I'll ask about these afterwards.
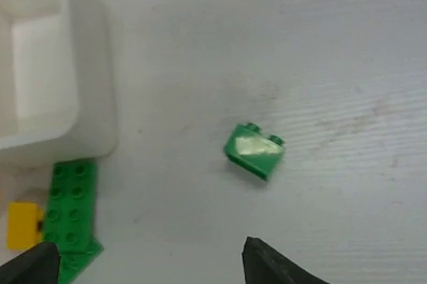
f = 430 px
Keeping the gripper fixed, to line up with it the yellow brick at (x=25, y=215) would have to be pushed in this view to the right.
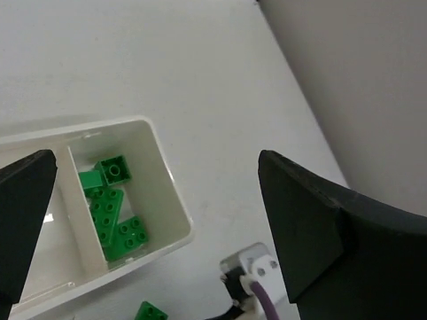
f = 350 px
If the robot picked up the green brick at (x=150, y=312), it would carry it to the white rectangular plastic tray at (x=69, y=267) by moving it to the left in the frame.
